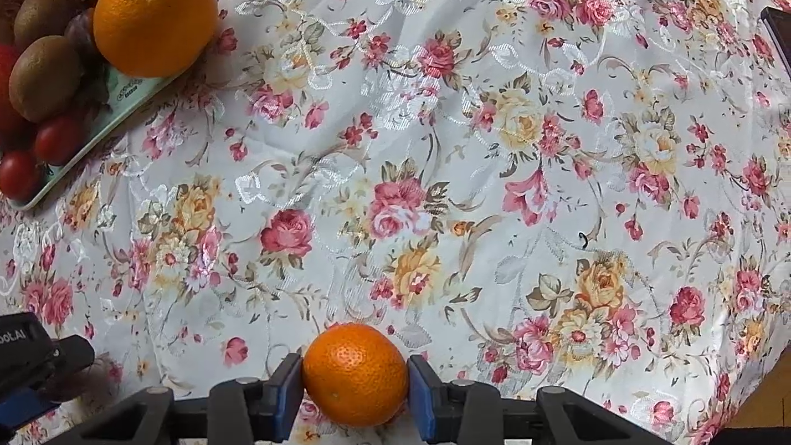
the cherry tomato at <16, 170> vs the orange at <355, 378>, which is further away -> The cherry tomato.
From this photo, how wide is the orange at <355, 378>? Roughly is fine. -> Approx. 37 millimeters.
